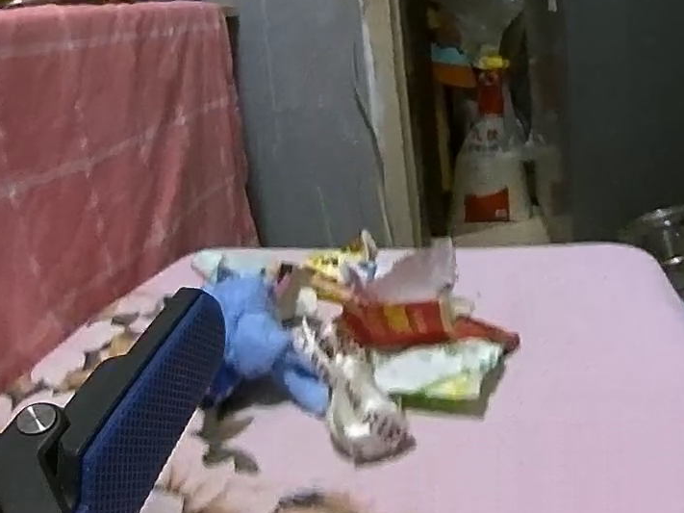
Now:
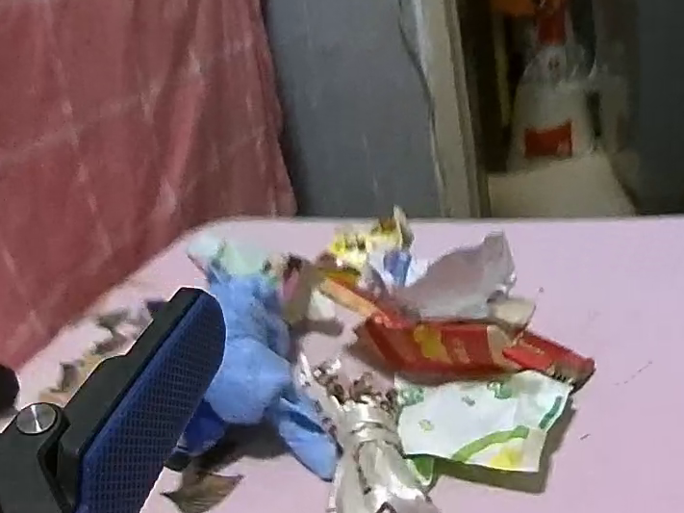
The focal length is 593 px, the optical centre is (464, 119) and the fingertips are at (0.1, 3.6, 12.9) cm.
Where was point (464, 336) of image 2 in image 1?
[422, 309]
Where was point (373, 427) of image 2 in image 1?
[357, 370]
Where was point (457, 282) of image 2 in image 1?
[414, 276]
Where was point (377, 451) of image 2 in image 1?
[363, 382]
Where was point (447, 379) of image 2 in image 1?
[408, 347]
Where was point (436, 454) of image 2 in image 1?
[403, 391]
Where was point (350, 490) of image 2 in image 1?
[344, 406]
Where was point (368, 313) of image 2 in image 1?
[346, 303]
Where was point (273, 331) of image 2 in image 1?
[274, 314]
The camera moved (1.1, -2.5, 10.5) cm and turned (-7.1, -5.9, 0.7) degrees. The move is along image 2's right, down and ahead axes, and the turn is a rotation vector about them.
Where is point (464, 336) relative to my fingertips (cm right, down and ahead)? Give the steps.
In image 1: (422, 309)
Lens distortion: small
With the camera's turn undone = (422, 309) rotated by (7.1, 5.9, -0.7) degrees = (485, 230)
Shift in y = 230 - 336 = -106 px
Pixels from centre = 230 - 119 = 111 px
Depth = (focal length * move down - pixels from centre * move ahead) / shift = (593 * (-2.5) - 111 * 10.5) / (-106) = (-1482.5 - 1165.5) / (-106) = -2648 / (-106) = 25.0 cm
Right of the camera ≈ 0.0 cm
Down from the camera ≈ 9.6 cm
From the fingertips = (right, down, depth) - fingertips = (0.0, 9.6, 25.0) - (0.1, 3.6, 12.9) = (-0.1, 6.0, 12.1) cm
Between the fingers? no
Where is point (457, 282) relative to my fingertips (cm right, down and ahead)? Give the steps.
In image 1: (414, 276)
Lens distortion: small
With the camera's turn undone = (414, 276) rotated by (7.1, 5.9, -0.7) degrees = (477, 199)
Shift in y = 199 - 282 = -83 px
Pixels from centre = 199 - 119 = 80 px
Depth = (focal length * move down - pixels from centre * move ahead) / shift = (593 * (-2.5) - 80 * 10.5) / (-83) = (-1482.5 - 840) / (-83) = -2322.5 / (-83) = 28.0 cm
Right of the camera ≈ -0.3 cm
Down from the camera ≈ 7.9 cm
From the fingertips = (right, down, depth) - fingertips = (-0.3, 7.9, 28.0) - (0.1, 3.6, 12.9) = (-0.4, 4.3, 15.1) cm
Between the fingers? no
